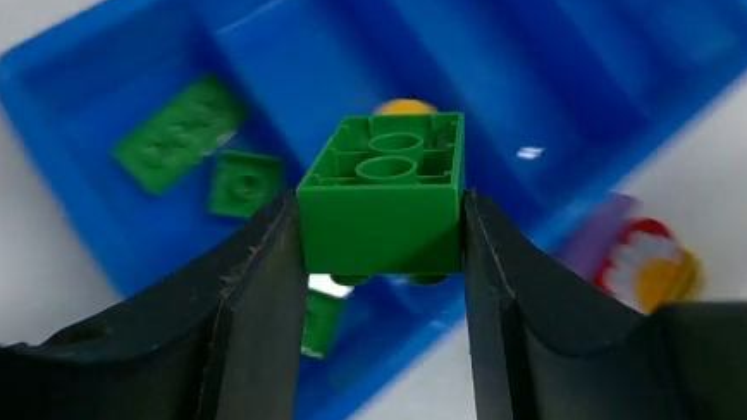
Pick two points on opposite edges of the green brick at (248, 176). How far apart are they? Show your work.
Physical size ~ 3.2 cm
Opposite edges: (242, 216), (252, 153)
Apparent size = sqrt((252 - 242)**2 + (216 - 153)**2) = 64 px
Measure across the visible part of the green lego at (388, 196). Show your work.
Physical size ~ 3.1 cm
Opposite edges: (298, 200), (460, 194)
Apparent size = sqrt((460 - 298)**2 + (200 - 194)**2) = 162 px
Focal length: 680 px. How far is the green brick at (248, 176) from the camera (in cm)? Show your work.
Distance = focal length * physical size / apparent size = 680 * 3.2 / 64 = 34.0 cm
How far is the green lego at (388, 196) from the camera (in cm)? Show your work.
Distance = focal length * physical size / apparent size = 680 * 3.1 / 162 = 13.0 cm
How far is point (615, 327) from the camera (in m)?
0.07
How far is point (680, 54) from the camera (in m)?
0.42
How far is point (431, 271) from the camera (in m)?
0.13
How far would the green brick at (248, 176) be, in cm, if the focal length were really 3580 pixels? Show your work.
Distance = focal length * physical size / apparent size = 3580 * 3.2 / 64 = 179.0 cm
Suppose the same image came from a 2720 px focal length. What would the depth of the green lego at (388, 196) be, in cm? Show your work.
Distance = focal length * physical size / apparent size = 2720 * 3.1 / 162 = 52.0 cm
